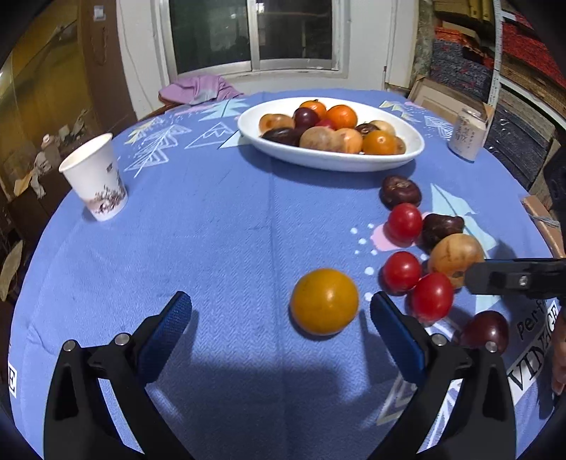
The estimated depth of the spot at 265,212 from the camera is 7 inches.
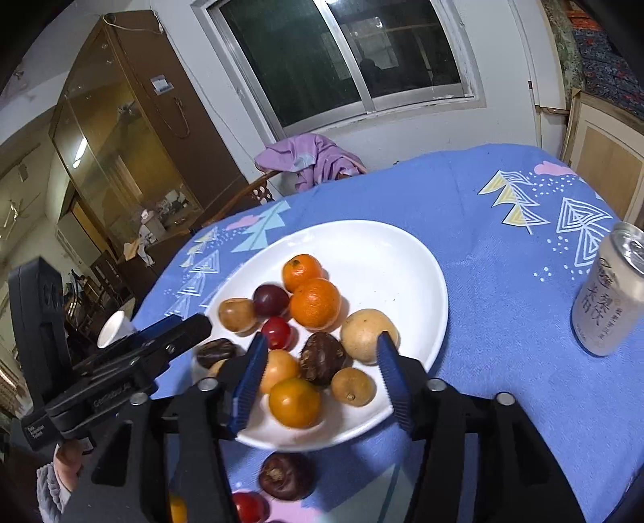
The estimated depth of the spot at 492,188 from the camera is 11 inches.
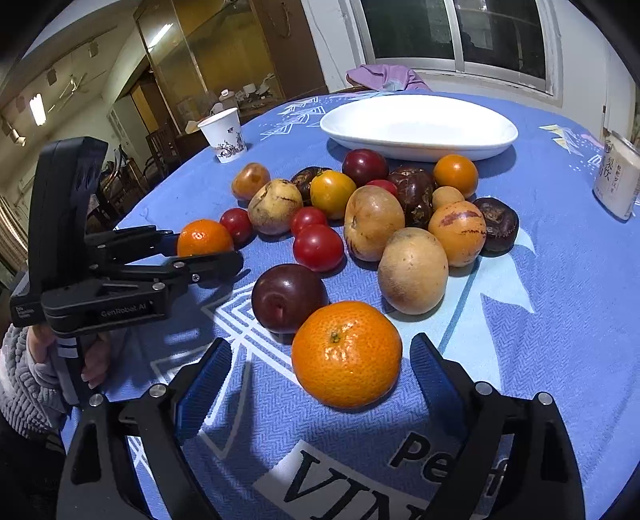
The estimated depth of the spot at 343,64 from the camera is 42 inches.
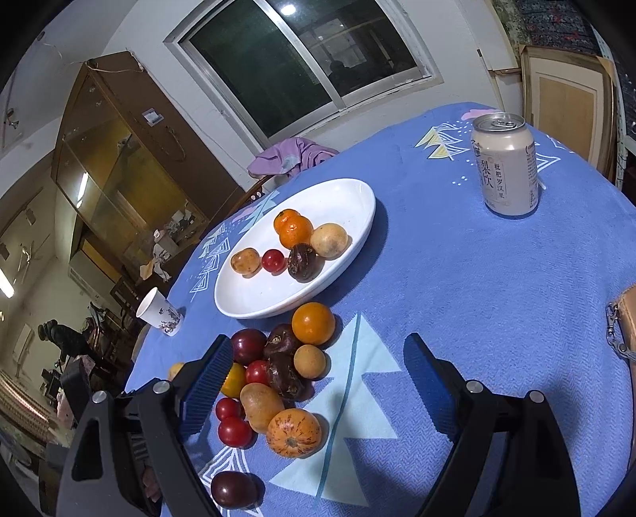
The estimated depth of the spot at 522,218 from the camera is 7 inches.
